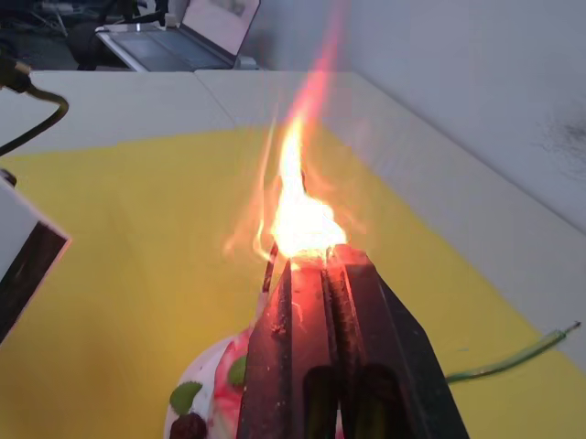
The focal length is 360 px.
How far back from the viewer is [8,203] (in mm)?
112

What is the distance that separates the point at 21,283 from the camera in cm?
11.5

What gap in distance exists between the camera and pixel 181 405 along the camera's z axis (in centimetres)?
20.0

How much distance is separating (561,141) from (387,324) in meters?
0.598

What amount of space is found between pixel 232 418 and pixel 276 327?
0.387 ft

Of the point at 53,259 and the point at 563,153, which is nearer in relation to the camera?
the point at 53,259

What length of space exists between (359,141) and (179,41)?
77.8cm

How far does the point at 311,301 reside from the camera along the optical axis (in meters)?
0.069

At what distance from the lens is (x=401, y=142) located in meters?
0.583

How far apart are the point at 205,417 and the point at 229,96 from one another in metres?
0.481

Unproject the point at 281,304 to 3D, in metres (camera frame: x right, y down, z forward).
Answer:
(-0.003, 0.017, 0.071)

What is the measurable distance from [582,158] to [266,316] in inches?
23.78

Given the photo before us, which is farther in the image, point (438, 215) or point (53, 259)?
point (438, 215)

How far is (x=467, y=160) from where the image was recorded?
59.4 centimetres

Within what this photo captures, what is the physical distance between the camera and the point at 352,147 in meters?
0.528

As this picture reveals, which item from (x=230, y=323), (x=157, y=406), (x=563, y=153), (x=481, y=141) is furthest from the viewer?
(x=481, y=141)

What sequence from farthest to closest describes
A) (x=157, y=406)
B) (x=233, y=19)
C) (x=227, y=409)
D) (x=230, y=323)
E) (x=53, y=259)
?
1. (x=233, y=19)
2. (x=230, y=323)
3. (x=157, y=406)
4. (x=227, y=409)
5. (x=53, y=259)

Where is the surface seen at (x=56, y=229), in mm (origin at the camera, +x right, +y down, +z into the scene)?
(-78, 4, 115)

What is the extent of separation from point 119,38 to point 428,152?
2.930 feet

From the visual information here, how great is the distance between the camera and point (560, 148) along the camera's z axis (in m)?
0.515

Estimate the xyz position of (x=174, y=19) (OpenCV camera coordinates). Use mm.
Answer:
(-386, -639, 1125)

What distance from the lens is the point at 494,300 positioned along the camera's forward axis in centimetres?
34.1

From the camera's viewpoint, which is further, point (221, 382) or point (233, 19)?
point (233, 19)
